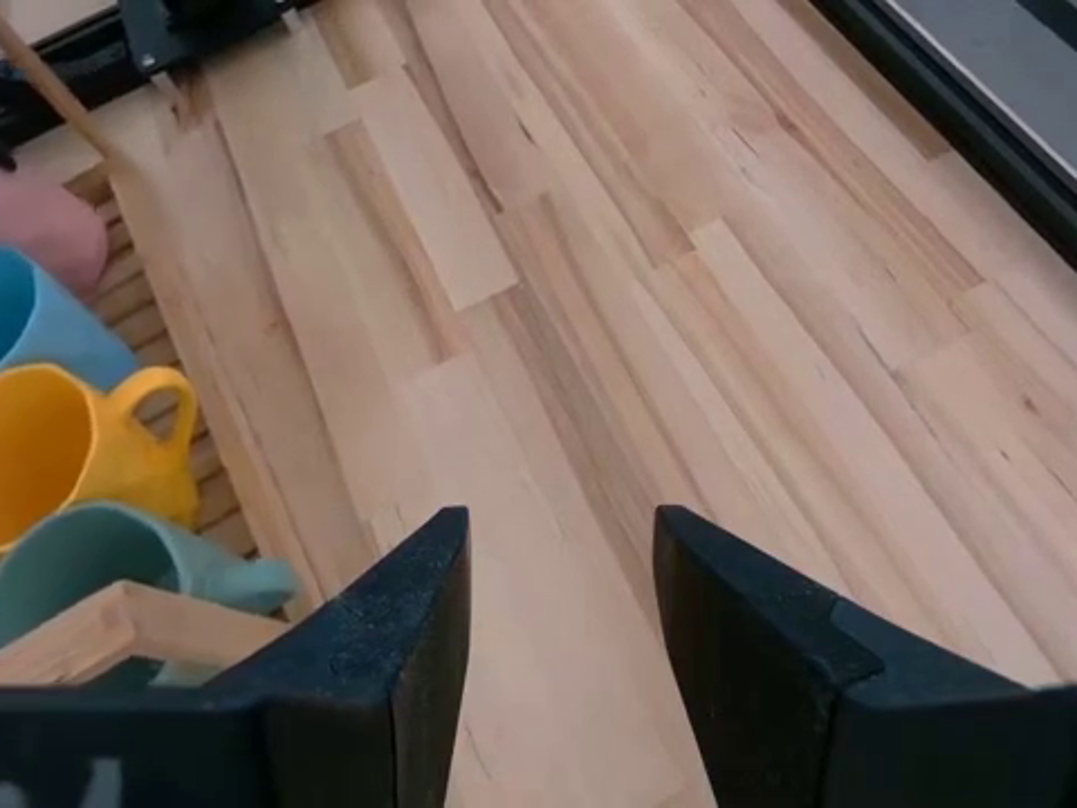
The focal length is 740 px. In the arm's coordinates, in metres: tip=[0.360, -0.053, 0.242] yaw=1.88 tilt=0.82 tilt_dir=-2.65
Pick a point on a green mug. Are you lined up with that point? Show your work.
Green mug: pixel (99, 542)
Where the gripper would land if lowered vertically: (633, 685)
Offset right in the image ~ -0.216 m
Offset up in the image ~ 0.051 m
Image right, in the arm's axes = (cos(yaw), sin(yaw)) = (cos(1.88), sin(1.88)) = (-0.304, 0.953)
Image up, in the arm's axes = (-sin(yaw), cos(yaw)) = (-0.953, -0.304)
Move = offset right * image right + offset up * image up = -0.216 * (-0.304, 0.953) + 0.051 * (-0.953, -0.304) = (0.017, -0.221) m
Goal = tip + move = (0.360, -0.053) + (0.017, -0.221) = (0.377, -0.274) m
Length of the move = sqrt(0.017**2 + (-0.221)**2) = 0.222 m
Lined up (within 0.02 m)? 0.222 >= 0.02, so no
